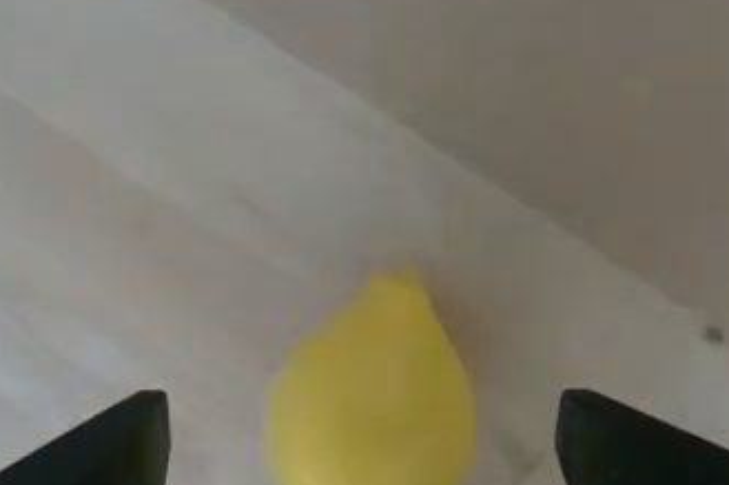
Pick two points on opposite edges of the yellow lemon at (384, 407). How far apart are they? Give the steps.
True size ≈ 4.4 cm
Opposite edges: (271, 468), (462, 366)
Size in pixels = sqrt((462 - 271)^2 + (468 - 366)^2) = 217 px
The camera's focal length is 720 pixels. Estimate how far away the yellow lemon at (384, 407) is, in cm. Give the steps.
Depth = focal length * true size / size in pixels = 720 * 4.4 / 217 = 14.6 cm
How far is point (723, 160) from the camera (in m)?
0.126
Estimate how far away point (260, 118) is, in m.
0.154
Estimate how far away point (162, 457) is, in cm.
10.6
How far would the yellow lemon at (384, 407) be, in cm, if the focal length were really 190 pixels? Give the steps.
Depth = focal length * true size / size in pixels = 190 * 4.4 / 217 = 3.9 cm
